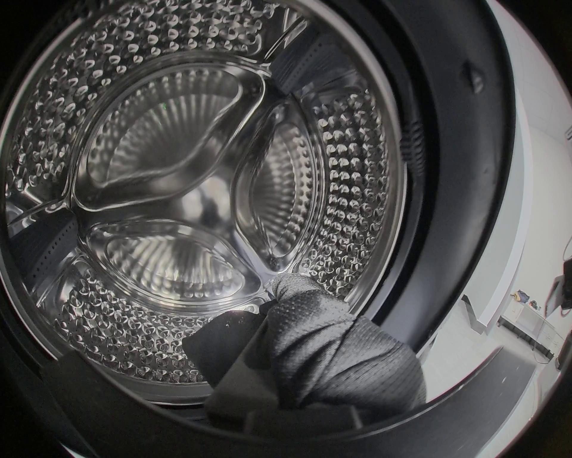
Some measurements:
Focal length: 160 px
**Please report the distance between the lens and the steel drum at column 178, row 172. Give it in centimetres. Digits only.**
19.4

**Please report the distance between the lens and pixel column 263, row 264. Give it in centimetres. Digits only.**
34.8

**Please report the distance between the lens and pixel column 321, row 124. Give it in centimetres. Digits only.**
26.3

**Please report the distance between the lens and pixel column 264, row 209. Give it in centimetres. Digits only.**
31.1

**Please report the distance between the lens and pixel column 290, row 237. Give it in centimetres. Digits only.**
38.3

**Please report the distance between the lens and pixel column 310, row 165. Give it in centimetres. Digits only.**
34.4

